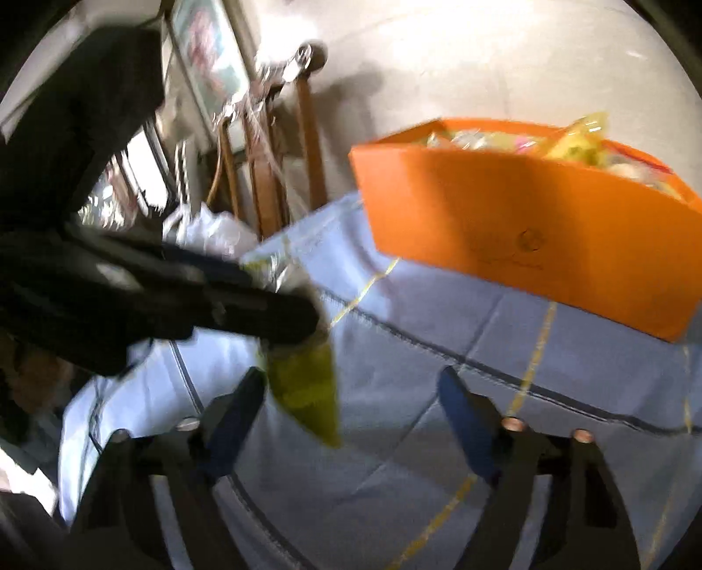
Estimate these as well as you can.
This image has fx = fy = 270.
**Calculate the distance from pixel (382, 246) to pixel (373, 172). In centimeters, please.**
Around 8.1 cm, point to point.

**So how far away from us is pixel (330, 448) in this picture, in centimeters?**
Depth: 15.3 cm.

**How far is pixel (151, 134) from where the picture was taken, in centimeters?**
Pixel (151, 134) sits about 140.9 cm away.

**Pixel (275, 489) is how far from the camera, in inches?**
I'd say 5.4 in.

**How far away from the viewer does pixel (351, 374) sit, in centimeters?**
I'd say 19.2 cm.

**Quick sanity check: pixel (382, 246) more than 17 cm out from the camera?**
Yep.

